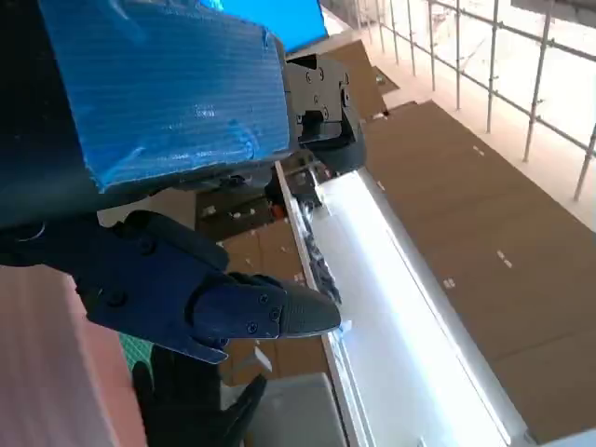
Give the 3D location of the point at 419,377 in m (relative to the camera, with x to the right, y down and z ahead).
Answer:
(0.649, 0.803, 1.921)

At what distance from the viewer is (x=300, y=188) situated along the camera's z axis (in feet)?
10.939

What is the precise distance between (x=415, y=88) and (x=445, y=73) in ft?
1.036

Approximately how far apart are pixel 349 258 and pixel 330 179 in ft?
3.302

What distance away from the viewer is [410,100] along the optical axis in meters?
3.711

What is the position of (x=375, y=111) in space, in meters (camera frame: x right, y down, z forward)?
(0.738, -1.072, 3.411)

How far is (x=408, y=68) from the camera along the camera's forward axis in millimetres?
4189

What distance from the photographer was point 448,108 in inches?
134.56

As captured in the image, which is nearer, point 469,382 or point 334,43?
point 469,382

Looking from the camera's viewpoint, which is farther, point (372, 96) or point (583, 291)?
point (372, 96)

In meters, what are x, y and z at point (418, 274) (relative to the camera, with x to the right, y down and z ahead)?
(0.706, 0.281, 2.117)

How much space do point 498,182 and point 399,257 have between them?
2.509 ft

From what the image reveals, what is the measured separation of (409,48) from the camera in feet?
13.665

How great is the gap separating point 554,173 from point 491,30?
144.5 cm

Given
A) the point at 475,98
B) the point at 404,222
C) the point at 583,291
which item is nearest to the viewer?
the point at 583,291

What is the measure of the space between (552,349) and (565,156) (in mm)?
1742

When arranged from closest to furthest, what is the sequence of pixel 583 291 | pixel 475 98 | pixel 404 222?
pixel 583 291 < pixel 404 222 < pixel 475 98

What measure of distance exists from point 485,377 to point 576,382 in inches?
13.03

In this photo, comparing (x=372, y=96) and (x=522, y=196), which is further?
(x=372, y=96)

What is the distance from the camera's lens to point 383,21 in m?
4.439

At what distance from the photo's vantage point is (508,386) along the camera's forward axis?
4.962 ft

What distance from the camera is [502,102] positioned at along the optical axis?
10.337ft

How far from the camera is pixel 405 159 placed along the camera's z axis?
8.895 ft
